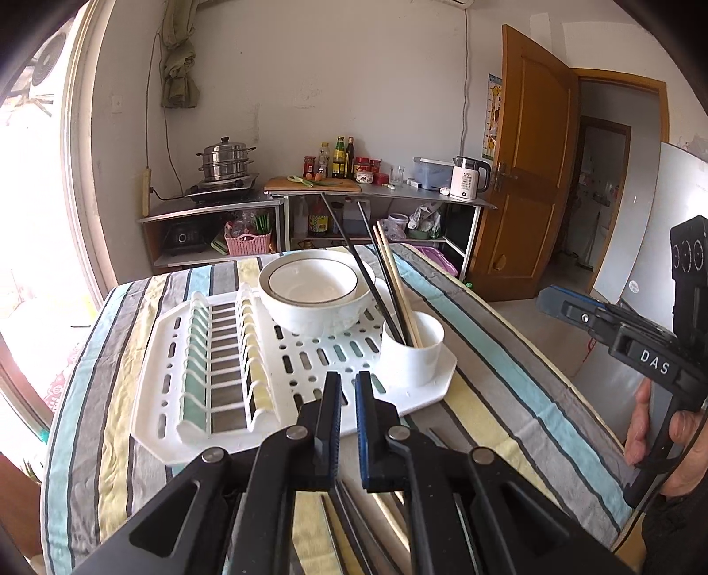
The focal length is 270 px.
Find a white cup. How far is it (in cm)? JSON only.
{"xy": [404, 366], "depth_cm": 27.0}
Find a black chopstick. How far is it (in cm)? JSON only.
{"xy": [392, 324], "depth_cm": 28.2}
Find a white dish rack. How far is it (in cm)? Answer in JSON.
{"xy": [225, 378], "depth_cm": 28.2}
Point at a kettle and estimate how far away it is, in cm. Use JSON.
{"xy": [465, 186], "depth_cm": 117.8}
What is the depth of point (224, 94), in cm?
101.8
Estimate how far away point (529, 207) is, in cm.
137.1
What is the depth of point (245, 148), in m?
1.051
